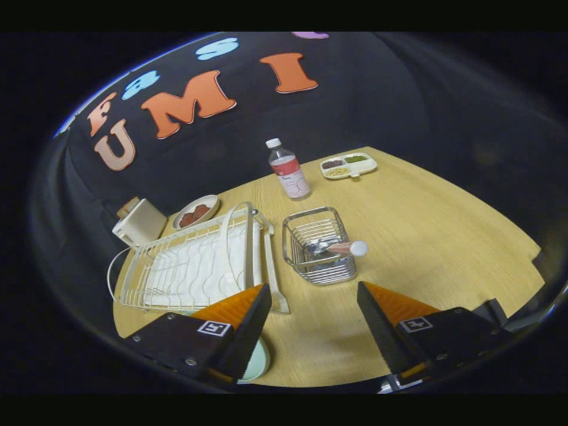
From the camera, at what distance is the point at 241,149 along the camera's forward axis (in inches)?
25.17

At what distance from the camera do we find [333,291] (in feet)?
0.822

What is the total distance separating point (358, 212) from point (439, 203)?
0.174 meters

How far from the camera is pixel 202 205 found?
0.648 metres

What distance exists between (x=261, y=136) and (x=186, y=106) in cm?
31.4

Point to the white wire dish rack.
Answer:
[188, 269]

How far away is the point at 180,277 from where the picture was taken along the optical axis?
0.383 metres

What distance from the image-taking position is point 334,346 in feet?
0.591

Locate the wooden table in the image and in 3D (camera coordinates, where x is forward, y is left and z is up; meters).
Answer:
(425, 248), at (0.240, -0.219, -0.063)

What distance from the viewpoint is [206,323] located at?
0.077m

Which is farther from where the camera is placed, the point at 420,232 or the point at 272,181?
the point at 272,181

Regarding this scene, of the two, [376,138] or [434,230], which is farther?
[376,138]

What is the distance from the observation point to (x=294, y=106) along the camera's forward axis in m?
0.555

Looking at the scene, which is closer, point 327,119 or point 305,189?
point 305,189

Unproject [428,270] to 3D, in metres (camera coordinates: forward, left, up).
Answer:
(0.211, -0.205, -0.094)

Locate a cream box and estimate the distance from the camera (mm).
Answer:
(139, 223), 535 mm

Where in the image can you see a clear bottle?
[289,170]

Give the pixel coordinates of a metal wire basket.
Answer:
(319, 245)

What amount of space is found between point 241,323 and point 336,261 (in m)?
0.185

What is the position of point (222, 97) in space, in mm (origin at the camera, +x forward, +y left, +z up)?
(514, 219, 440)

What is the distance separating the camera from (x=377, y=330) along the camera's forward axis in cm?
8.1

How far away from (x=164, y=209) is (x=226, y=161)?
395mm

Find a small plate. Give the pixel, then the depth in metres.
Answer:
(195, 213), 0.613 metres
